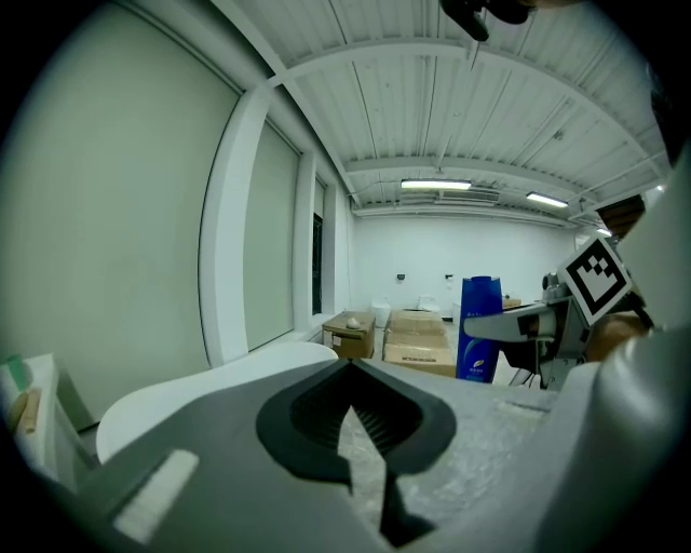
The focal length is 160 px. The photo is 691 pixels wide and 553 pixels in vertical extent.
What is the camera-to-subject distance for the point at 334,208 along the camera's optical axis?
2.442m

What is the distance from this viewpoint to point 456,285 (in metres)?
3.181

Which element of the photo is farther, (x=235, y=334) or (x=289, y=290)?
(x=289, y=290)

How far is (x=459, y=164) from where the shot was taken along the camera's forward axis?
69.81 inches

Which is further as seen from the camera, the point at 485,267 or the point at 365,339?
the point at 485,267

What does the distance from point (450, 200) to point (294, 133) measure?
2.971m

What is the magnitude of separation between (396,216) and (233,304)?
3575 mm

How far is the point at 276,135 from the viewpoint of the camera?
1258 mm

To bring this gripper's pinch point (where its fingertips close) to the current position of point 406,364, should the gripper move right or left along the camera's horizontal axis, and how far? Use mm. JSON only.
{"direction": "right", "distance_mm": 411}

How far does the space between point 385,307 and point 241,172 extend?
2.915m

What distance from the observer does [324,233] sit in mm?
2470

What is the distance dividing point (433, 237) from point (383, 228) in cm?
113.0

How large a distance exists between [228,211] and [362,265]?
3074 mm

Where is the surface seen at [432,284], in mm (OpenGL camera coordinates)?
(1889, -118, -3319)

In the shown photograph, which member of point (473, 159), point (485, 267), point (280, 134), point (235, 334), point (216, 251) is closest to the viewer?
point (216, 251)

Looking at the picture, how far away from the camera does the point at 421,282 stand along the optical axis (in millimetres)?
3376

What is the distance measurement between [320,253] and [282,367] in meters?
1.790

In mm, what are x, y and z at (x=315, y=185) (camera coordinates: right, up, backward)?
(-440, 1381, -2181)

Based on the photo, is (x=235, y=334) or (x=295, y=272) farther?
(x=295, y=272)

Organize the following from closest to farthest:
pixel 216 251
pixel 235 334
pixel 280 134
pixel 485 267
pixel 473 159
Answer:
pixel 216 251
pixel 235 334
pixel 280 134
pixel 473 159
pixel 485 267

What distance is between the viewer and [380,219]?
11.760 ft

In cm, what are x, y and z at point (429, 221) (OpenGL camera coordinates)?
(186.6, 128.6, -331.7)

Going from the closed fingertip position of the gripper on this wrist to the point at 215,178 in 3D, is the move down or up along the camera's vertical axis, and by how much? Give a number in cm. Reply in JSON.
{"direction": "up", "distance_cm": 67.4}

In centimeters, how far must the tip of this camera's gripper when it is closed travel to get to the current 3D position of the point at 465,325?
15.0

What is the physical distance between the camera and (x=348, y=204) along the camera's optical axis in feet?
10.140

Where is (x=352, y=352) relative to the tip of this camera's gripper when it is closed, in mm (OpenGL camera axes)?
(56, -648, -1368)

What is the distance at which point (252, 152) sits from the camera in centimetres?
88.5
